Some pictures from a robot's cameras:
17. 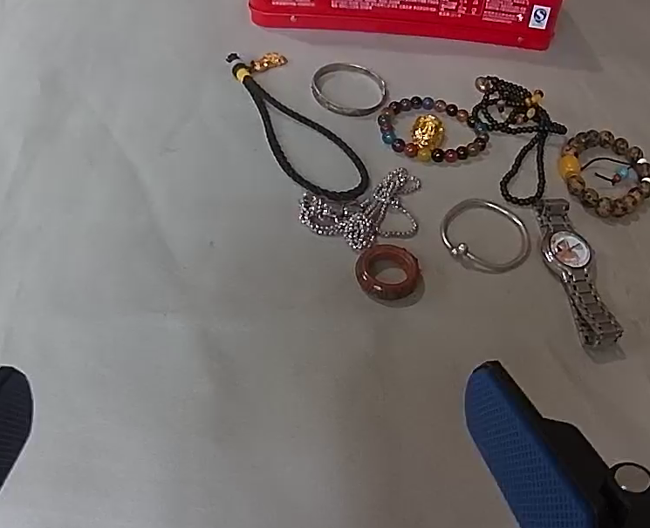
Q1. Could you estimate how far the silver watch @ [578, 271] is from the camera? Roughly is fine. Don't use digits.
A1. twenty-five centimetres

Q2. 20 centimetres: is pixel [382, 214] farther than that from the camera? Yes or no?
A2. yes

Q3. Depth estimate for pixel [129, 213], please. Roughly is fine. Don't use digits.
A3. twenty-six centimetres

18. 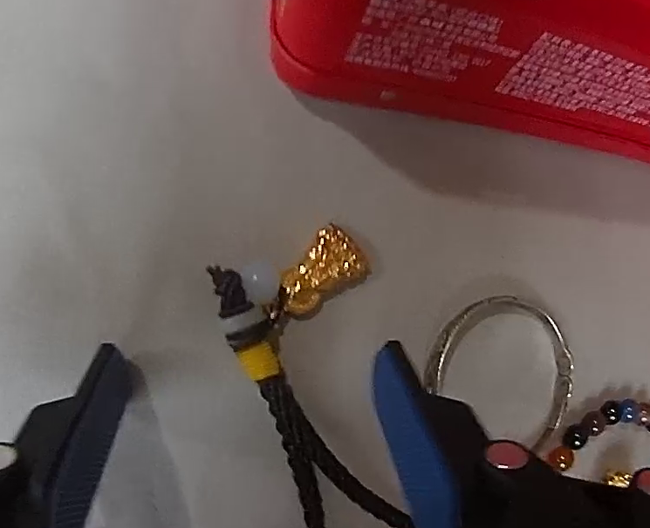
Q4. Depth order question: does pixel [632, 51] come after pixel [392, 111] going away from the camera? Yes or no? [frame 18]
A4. no

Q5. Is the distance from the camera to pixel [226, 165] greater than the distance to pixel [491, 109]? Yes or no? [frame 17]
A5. no

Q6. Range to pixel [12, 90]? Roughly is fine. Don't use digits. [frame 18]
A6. thirteen centimetres

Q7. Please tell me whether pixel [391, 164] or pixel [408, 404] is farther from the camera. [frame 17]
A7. pixel [391, 164]

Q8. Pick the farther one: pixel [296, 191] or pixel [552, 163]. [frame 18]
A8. pixel [552, 163]

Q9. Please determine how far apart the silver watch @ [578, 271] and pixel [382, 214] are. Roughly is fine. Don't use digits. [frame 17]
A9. eleven centimetres

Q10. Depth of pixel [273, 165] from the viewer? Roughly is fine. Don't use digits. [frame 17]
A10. twenty-nine centimetres

